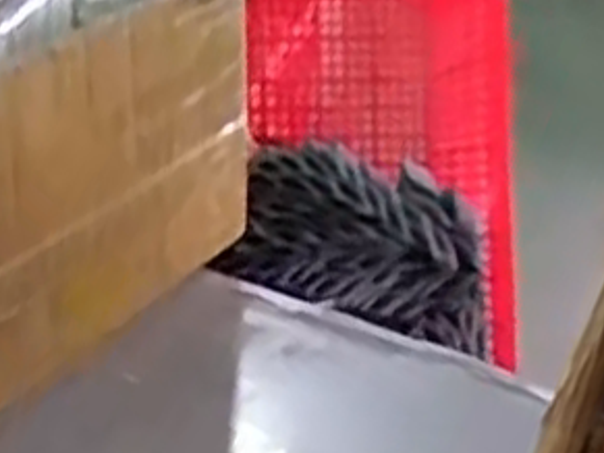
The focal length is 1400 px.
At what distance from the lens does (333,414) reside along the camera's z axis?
866mm

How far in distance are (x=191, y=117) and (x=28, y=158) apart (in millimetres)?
156

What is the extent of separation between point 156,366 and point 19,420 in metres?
0.123

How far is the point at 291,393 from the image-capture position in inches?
34.33

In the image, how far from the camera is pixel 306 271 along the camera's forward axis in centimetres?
170.3

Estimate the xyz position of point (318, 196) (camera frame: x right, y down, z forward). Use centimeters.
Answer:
(1.9, -3.6, 167.0)

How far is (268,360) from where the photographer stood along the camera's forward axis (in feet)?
2.928

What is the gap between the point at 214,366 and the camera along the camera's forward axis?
2.939ft

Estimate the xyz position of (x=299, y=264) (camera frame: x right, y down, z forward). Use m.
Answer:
(-0.003, 0.046, 1.699)

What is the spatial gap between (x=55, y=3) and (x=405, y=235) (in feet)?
2.911

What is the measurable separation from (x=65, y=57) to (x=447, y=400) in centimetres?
30.7

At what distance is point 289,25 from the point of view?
1.923 metres

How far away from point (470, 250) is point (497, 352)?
0.123 meters

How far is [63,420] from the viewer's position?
772mm

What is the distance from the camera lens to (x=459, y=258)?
5.572 ft

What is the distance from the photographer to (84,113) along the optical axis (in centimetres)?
84.1

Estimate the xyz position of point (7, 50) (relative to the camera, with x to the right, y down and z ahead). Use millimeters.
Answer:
(-174, -104, 812)
